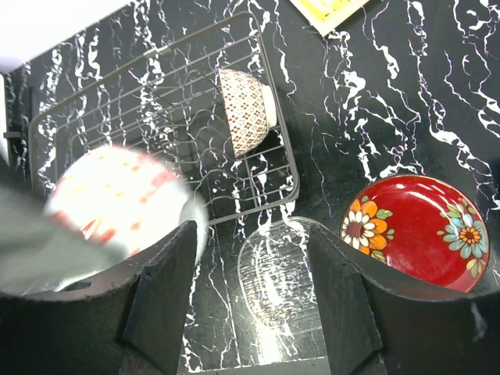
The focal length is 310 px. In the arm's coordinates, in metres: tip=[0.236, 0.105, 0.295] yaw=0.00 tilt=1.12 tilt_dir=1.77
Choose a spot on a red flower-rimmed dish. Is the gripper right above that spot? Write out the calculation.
Red flower-rimmed dish: pixel (412, 222)
Spot straight below the gripper: (334, 246)
Error right in the picture ≈ 0.097 m
Error up in the picture ≈ 0.027 m
Picture right, in the arm's axes = (cos(yaw), sin(yaw)) = (cos(0.00), sin(0.00)) = (1.000, 0.000)
Picture up, in the arm's axes = (-sin(yaw), cos(yaw)) = (0.000, 1.000)
Move = error right * picture right + error up * picture up = 0.097 * (1.000, 0.000) + 0.027 * (0.000, 1.000) = (0.097, 0.027) m
New position = tip + move = (0.236, 0.105) + (0.097, 0.027) = (0.333, 0.132) m
Distance to move = sqrt(0.097^2 + 0.027^2) = 0.101 m
Lined up (within 0.02 m)? 0.101 >= 0.02, so no
